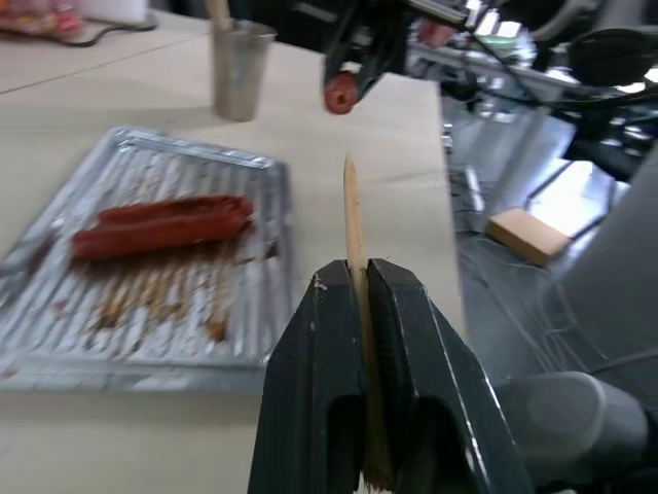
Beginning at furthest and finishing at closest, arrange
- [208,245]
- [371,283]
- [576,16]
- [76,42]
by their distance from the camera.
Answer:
1. [76,42]
2. [576,16]
3. [208,245]
4. [371,283]

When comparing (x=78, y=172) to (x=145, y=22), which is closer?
(x=78, y=172)

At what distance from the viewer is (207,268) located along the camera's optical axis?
0.215 m

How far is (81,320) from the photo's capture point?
6.76 inches

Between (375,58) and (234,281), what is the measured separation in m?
0.166

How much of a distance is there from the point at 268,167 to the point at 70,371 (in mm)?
207

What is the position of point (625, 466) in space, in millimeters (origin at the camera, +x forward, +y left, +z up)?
(308, -231, -168)

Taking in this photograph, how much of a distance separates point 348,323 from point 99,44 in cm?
57.8

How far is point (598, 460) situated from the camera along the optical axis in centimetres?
30.9

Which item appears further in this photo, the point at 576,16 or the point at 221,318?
the point at 576,16

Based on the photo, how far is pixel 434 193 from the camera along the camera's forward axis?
0.370 m

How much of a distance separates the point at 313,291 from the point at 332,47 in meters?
0.228

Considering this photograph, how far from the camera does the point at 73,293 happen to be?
183 millimetres

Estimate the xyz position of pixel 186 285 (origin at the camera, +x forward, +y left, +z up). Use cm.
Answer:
(20.2, 7.0, -1.8)

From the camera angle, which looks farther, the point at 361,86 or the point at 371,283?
the point at 361,86

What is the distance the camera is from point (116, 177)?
0.264 m

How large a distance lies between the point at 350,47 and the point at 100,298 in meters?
0.205

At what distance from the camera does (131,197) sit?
25.0 centimetres

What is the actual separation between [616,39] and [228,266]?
0.300m

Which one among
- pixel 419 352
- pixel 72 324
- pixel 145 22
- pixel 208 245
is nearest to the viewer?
pixel 419 352

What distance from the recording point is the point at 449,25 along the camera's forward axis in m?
0.255

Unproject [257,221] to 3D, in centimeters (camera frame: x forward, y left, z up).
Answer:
(25.9, 4.4, 1.8)

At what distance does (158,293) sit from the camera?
0.194 m
